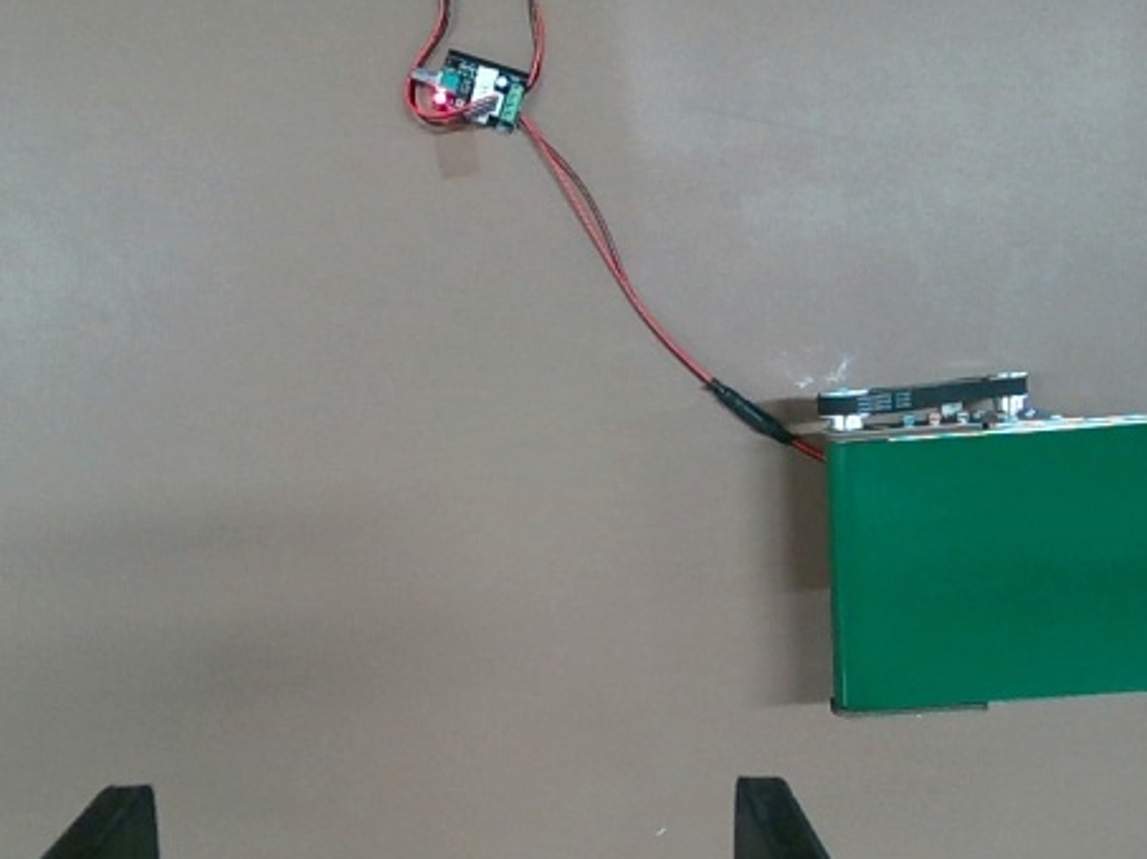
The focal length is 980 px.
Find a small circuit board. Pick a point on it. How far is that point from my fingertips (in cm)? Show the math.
Where the fingertips would meet: at (452, 805), depth: about 16.4 cm
Small circuit board: at (469, 79), depth: about 55.8 cm
Ahead = object depth - fingertip depth = 55.8 - 16.4 = 39.4 cm
Right of the fingertips: about -1.5 cm
Down from the fingertips: about -26.4 cm
Straight-line distance = sqrt(ahead^2 + right^2 + down^2) = sqrt(39.4^2 + (-1.5)^2 + (-26.4)^2) = 47.5 cm
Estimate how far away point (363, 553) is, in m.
0.60
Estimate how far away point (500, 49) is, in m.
0.56
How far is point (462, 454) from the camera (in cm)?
59.5
